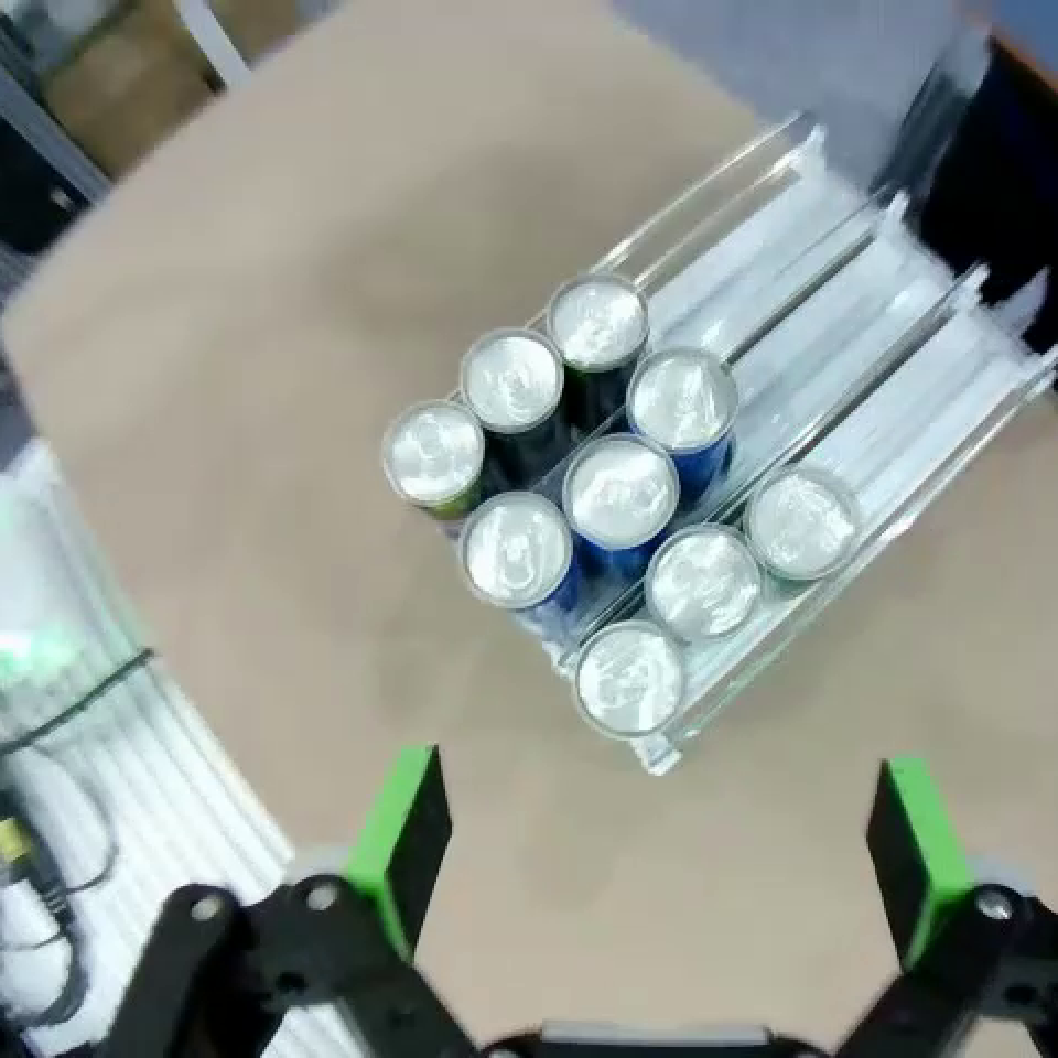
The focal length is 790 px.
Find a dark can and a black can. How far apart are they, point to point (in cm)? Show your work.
Dark can: pixel (596, 318), depth ~ 38.7 cm
Black can: pixel (512, 373), depth ~ 38.4 cm
Offset across the image ~ 5.0 cm
Depth offset = 38.7 - 38.4 = 0.3 cm
Straight-line distance = sqrt(offset across the image**2 + depth offset**2) = sqrt(5.0**2 + 0.3**2) = 5.0 cm
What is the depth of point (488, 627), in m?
0.490
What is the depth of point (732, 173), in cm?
53.7
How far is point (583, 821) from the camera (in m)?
0.468
